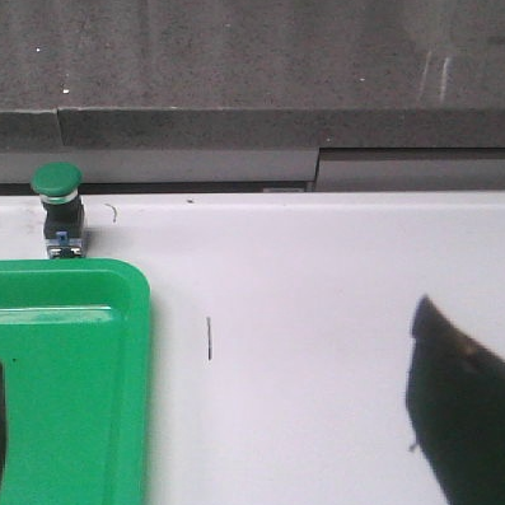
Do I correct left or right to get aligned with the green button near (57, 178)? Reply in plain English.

Left, I think.

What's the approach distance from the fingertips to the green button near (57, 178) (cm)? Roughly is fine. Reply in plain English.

Close to 36 centimetres.

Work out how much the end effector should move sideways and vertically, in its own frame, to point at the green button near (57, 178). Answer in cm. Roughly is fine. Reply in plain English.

The gripper should go 11 centimetres left and 8 centimetres down.

